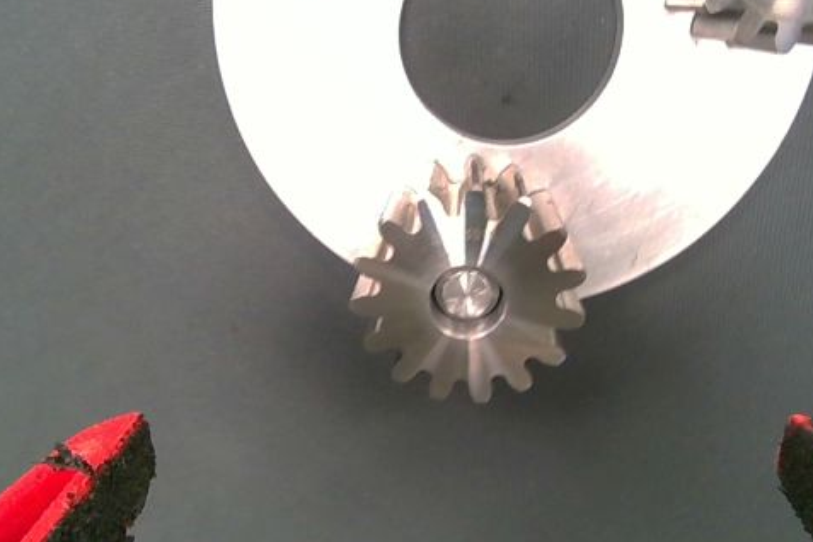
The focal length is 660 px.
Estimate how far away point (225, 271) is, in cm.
18.0
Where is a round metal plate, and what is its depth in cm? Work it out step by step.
Position in the image: (687, 120)
Endpoints: (224, 80), (810, 80)
Span in the image = 810 - 224 = 586 px
Real span ≈ 13.3 cm
Depth = focal length · real span / span in the image = 660 · 13.3 / 586 = 15.0 cm
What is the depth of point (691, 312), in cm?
17.4
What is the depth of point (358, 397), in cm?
19.2
